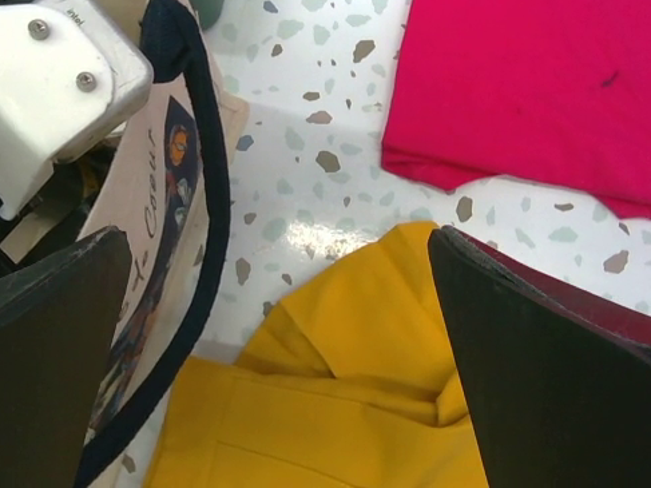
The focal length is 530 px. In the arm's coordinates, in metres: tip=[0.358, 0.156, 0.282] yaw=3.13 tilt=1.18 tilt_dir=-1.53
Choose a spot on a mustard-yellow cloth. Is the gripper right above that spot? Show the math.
Mustard-yellow cloth: at (341, 395)
Going straight down, the gripper lands at: (315, 298)
Offset right in the image ≈ 0.017 m
Offset up in the image ≈ -0.063 m
Image right, in the arm's axes = (cos(yaw), sin(yaw)) = (cos(3.13), sin(3.13)) = (-1.000, 0.012)
Image up, in the arm's axes = (-sin(yaw), cos(yaw)) = (-0.012, -1.000)
Move = offset right * image right + offset up * image up = 0.017 * (-1.000, 0.012) + (-0.063) * (-0.012, -1.000) = (-0.016, 0.063) m
New position = tip + move = (0.358, 0.156) + (-0.016, 0.063) = (0.342, 0.219) m
Length of the move = sqrt((-0.016)^2 + 0.063^2) = 0.065 m
Lined up (within 0.02 m)? 0.065 >= 0.02, so no
